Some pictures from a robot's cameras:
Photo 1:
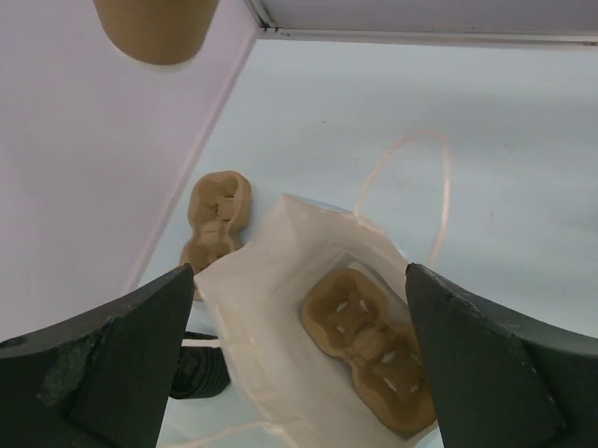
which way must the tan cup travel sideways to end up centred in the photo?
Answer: right
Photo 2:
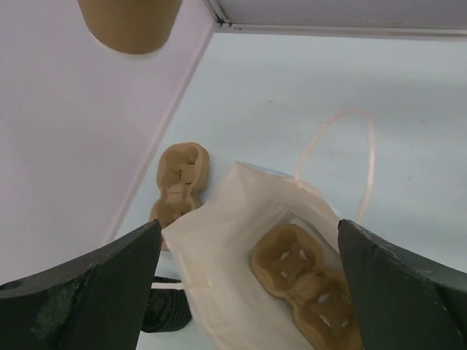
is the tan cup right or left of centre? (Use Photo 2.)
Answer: left
